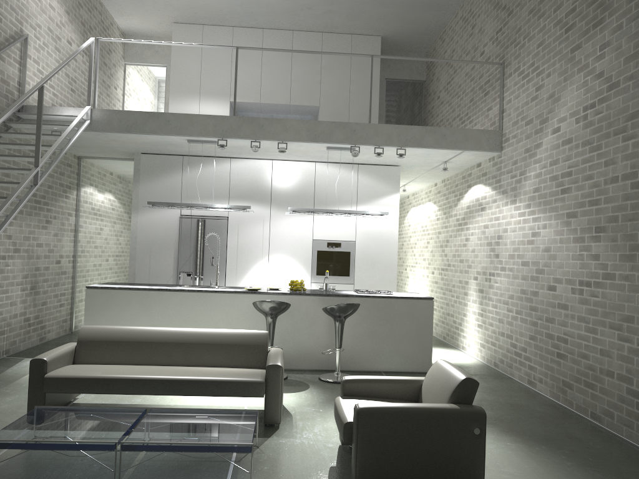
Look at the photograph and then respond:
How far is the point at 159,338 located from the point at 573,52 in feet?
16.9

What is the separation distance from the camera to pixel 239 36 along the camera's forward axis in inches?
438

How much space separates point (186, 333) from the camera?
17.4 feet

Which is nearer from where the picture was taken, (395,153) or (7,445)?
(7,445)

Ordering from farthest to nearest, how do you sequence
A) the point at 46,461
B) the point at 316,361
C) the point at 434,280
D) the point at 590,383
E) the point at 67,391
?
the point at 434,280
the point at 316,361
the point at 590,383
the point at 67,391
the point at 46,461

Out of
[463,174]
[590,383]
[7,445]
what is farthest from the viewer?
[463,174]

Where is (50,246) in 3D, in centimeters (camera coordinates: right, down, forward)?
(-409, 10, 842)

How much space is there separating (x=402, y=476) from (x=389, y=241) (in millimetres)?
5839

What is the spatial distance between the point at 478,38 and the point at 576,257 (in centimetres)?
468

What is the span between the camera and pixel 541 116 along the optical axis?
257 inches

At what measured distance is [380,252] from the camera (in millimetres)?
9044

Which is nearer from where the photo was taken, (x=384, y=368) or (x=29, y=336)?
(x=384, y=368)

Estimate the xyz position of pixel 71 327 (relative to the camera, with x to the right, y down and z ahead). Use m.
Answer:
(-4.18, 1.49, 9.33)

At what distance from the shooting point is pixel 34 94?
25.2 ft

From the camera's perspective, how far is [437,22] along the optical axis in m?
10.6

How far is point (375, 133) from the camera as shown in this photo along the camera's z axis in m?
7.56

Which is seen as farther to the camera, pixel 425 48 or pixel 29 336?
pixel 425 48

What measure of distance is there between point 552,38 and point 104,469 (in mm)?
6185

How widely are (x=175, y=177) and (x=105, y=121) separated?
1712mm

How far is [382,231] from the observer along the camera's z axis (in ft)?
29.7

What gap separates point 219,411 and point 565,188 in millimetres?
4213

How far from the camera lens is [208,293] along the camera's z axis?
6.97 m

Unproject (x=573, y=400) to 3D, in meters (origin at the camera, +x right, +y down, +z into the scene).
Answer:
(2.55, 1.62, 5.57)
